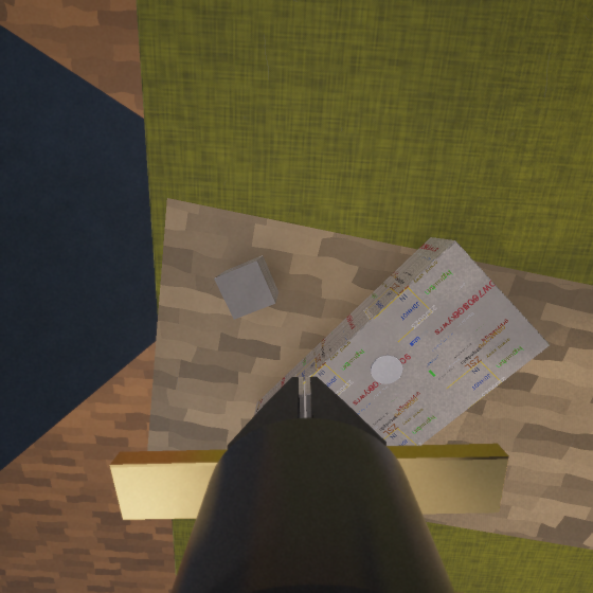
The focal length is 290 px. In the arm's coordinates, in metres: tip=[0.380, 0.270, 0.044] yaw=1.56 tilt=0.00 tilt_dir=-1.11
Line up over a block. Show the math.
Block: at (248, 287)
Where the gripper would land: (302, 319)
Offset right in the image ≈ -0.036 m
Offset up in the image ≈ 0.035 m
Image right, in the arm's axes = (cos(yaw), sin(yaw)) = (cos(1.56), sin(1.56)) = (0.011, 1.000)
Image up, in the arm's axes = (-sin(yaw), cos(yaw)) = (-1.000, 0.011)
Move = offset right * image right + offset up * image up = -0.036 * (0.011, 1.000) + 0.035 * (-1.000, 0.011) = (-0.035, -0.036) m
Goal = tip + move = (0.380, 0.270) + (-0.035, -0.036) = (0.345, 0.234) m
Distance to move = sqrt((-0.035)^2 + (-0.036)^2) = 0.050 m
Lined up before the move (within 0.02 m)? 0.050 >= 0.02, so no
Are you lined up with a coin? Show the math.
Coin: at (387, 369)
Where the gripper would land: (302, 319)
Offset right in the image ≈ 0.059 m
Offset up in the image ≈ -0.025 m
Image right, in the arm's axes = (cos(yaw), sin(yaw)) = (cos(1.56), sin(1.56)) = (0.011, 1.000)
Image up, in the arm's axes = (-sin(yaw), cos(yaw)) = (-1.000, 0.011)
Move = offset right * image right + offset up * image up = 0.059 * (0.011, 1.000) + (-0.025) * (-1.000, 0.011) = (0.026, 0.059) m
Goal = tip + move = (0.380, 0.270) + (0.026, 0.059) = (0.406, 0.329) m
Distance to move = sqrt(0.026^2 + 0.059^2) = 0.064 m
Lined up (within 0.02 m)? 0.064 >= 0.02, so no
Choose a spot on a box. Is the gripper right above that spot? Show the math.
Box: at (431, 342)
Where the gripper would land: (302, 319)
Offset right in the image ≈ 0.090 m
Offset up in the image ≈ -0.007 m
Image right, in the arm's axes = (cos(yaw), sin(yaw)) = (cos(1.56), sin(1.56)) = (0.011, 1.000)
Image up, in the arm's axes = (-sin(yaw), cos(yaw)) = (-1.000, 0.011)
Move = offset right * image right + offset up * image up = 0.090 * (0.011, 1.000) + (-0.007) * (-1.000, 0.011) = (0.008, 0.090) m
Goal = tip + move = (0.380, 0.270) + (0.008, 0.090) = (0.388, 0.360) m
Distance to move = sqrt(0.008^2 + 0.090^2) = 0.090 m
Lined up (within 0.02 m)? 0.090 >= 0.02, so no
